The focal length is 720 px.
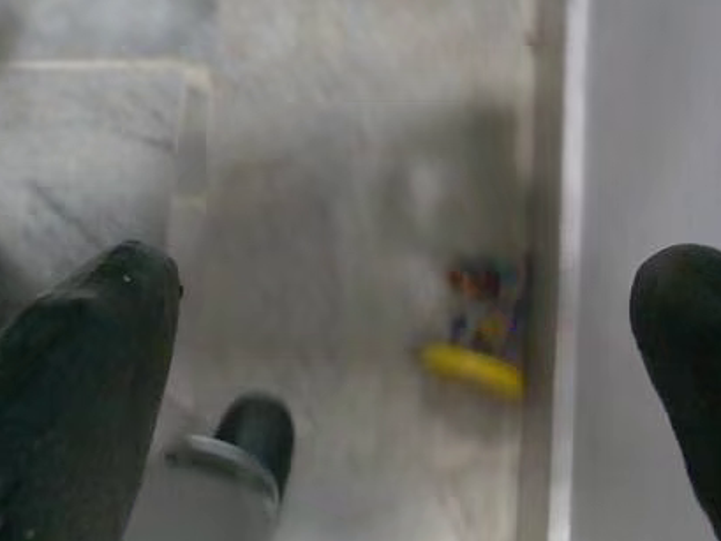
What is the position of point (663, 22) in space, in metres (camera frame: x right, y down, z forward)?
(0.182, -0.150, 0.426)

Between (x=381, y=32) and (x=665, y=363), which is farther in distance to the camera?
(x=381, y=32)

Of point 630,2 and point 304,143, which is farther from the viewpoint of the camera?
point 304,143

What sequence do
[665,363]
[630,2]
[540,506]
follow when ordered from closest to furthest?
[665,363] < [630,2] < [540,506]

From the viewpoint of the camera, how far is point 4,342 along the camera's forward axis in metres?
0.070

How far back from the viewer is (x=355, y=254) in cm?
63.9

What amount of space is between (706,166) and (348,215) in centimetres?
32.6

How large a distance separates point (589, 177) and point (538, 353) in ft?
0.530

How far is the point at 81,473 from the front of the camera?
6.7cm

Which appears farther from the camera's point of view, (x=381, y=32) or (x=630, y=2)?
(x=381, y=32)

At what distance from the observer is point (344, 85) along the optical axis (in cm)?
63.8

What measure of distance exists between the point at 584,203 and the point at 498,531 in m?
0.298

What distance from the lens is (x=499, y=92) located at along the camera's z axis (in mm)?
644

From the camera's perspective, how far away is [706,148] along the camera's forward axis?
14.74 inches

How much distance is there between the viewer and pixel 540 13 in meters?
0.642

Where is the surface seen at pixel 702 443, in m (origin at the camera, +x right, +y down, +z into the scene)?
(0.040, 0.020, 0.086)

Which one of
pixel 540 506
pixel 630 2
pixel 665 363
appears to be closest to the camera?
pixel 665 363

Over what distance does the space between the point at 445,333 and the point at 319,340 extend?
111 mm

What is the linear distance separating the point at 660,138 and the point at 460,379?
289 millimetres

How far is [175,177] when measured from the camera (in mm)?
634

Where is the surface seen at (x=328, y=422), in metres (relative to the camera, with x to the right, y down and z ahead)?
(-0.029, 0.132, 0.639)

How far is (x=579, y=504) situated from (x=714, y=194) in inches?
11.44

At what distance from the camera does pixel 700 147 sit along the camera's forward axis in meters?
0.380
